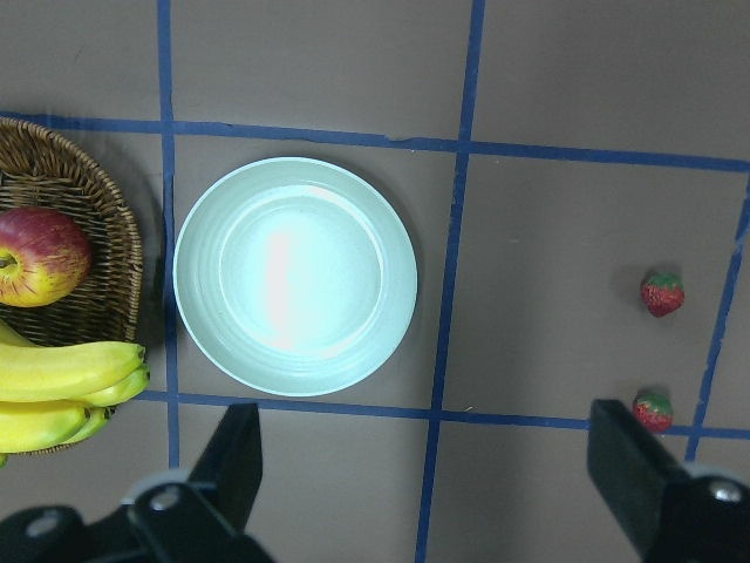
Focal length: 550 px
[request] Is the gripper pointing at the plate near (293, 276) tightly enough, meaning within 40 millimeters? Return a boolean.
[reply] False
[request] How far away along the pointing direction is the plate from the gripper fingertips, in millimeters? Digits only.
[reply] 300
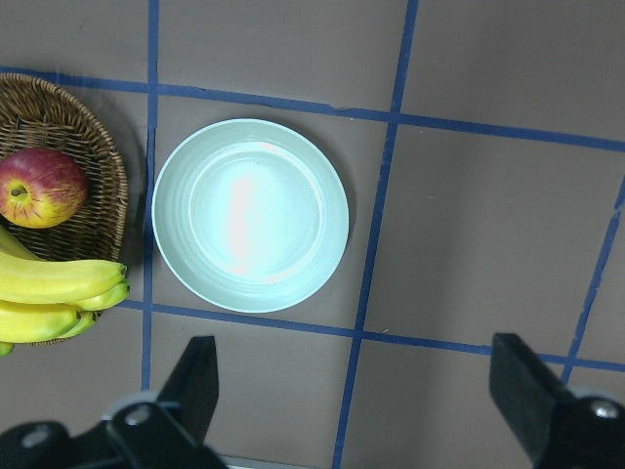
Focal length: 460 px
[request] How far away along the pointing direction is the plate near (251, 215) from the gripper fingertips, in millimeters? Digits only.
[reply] 315
